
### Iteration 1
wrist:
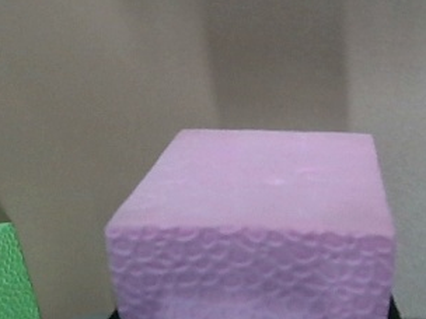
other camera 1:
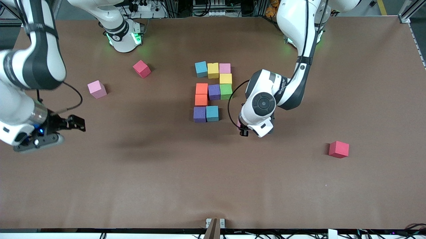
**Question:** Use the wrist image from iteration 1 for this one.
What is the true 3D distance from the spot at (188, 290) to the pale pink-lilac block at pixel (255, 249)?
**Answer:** around 1.8 centimeters


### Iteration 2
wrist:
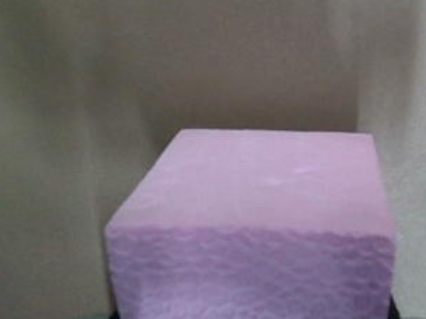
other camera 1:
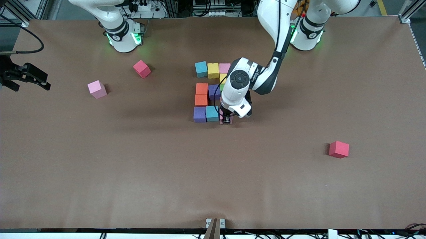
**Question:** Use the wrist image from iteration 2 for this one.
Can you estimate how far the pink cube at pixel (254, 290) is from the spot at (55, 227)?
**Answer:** around 11.6 centimeters

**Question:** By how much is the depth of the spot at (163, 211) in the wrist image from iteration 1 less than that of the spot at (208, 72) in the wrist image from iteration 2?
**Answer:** 6.3 centimeters

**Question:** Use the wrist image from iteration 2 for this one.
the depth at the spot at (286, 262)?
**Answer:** around 11.1 centimeters

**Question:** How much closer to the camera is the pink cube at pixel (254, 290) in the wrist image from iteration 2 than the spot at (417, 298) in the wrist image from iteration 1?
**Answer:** 14.7 centimeters

